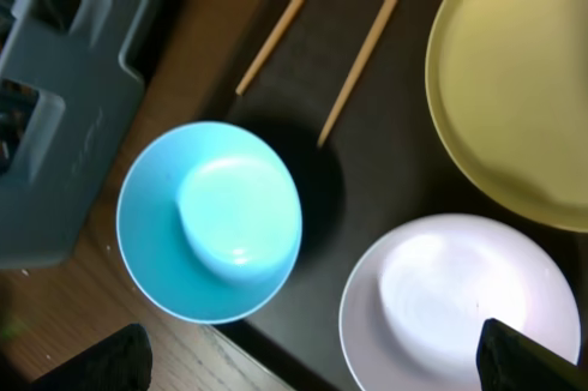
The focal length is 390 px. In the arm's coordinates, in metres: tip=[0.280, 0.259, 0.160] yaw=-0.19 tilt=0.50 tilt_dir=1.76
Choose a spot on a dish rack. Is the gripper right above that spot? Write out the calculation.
Dish rack: pixel (36, 88)
Spot straight below the gripper: (351, 285)
Gap right in the picture ≈ -0.176 m
Gap up in the picture ≈ 0.111 m
Picture right, in the arm's axes = (cos(yaw), sin(yaw)) = (cos(-0.19), sin(-0.19)) = (0.982, -0.189)
Picture up, in the arm's axes = (-sin(yaw), cos(yaw)) = (0.189, 0.982)
Move = gap right * picture right + gap up * picture up = -0.176 * (0.982, -0.189) + 0.111 * (0.189, 0.982) = (-0.152, 0.142) m
New position = tip + move = (0.280, 0.259) + (-0.152, 0.142) = (0.128, 0.401) m
Length of the move = sqrt((-0.152)^2 + 0.142^2) = 0.208 m
Lined up (within 0.02 m)? 0.208 >= 0.02, so no
